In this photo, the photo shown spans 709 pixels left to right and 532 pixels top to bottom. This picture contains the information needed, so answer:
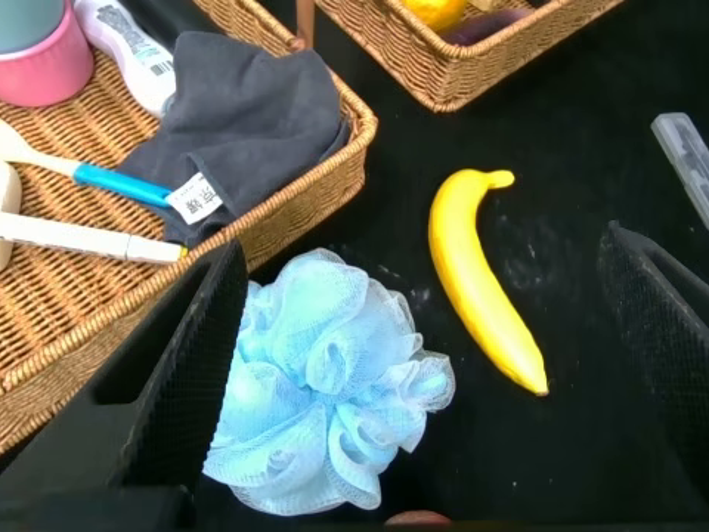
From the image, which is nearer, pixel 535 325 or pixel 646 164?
pixel 535 325

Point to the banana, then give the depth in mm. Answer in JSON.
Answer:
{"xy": [482, 278], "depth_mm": 336}

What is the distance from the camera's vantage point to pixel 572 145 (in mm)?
434

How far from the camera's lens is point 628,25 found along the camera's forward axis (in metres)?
0.514

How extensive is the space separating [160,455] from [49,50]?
1.222 ft

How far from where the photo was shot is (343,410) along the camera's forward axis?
0.758ft

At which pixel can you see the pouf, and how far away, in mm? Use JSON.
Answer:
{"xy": [322, 380], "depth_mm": 227}

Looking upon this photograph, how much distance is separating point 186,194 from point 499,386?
254 mm

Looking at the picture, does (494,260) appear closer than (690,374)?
No

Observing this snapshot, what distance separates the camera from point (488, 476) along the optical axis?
0.308m

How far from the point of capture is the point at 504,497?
0.303 meters

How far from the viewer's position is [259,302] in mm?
260

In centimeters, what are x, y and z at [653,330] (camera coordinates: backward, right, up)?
(-9.4, 6.1, -1.3)

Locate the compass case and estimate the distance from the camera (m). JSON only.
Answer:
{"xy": [697, 167], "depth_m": 0.423}

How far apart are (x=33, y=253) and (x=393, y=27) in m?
0.330

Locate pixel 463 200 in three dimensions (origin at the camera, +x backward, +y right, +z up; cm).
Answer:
(-36.3, 8.4, 5.1)

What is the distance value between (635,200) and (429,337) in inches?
9.47

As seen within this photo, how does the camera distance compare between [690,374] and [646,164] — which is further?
[646,164]

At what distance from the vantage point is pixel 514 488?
0.306 meters

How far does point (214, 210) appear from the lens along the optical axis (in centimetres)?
32.7
